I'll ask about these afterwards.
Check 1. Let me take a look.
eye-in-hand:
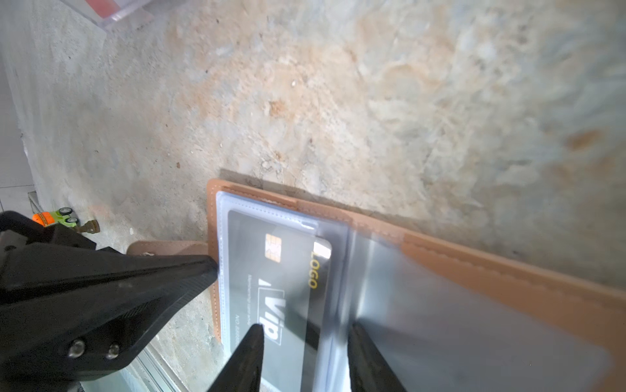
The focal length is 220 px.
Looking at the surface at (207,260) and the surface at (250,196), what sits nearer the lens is the surface at (250,196).
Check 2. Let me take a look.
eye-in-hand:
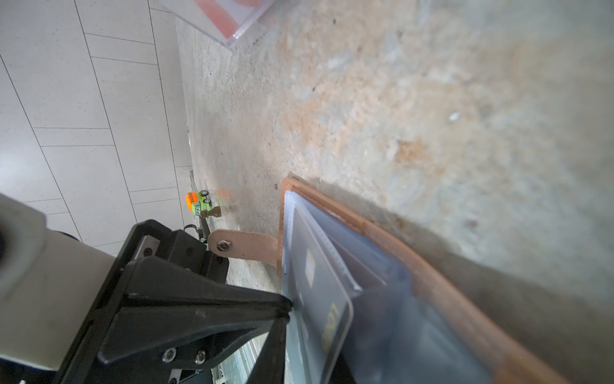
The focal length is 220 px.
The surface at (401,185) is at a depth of 6 centimetres.
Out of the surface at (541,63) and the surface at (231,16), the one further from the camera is the surface at (231,16).
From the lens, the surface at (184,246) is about 16 centimetres away.
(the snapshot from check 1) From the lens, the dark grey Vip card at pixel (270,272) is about 11 centimetres away.
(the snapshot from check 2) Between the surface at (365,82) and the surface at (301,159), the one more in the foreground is the surface at (365,82).
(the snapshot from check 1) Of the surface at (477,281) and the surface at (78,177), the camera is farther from the surface at (78,177).
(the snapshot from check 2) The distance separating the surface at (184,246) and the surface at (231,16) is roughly 14 centimetres.
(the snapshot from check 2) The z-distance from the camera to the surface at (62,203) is 56 centimetres.
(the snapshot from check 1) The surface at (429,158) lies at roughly 7 centimetres from the camera.
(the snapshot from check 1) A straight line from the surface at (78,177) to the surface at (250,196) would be 30 centimetres long.
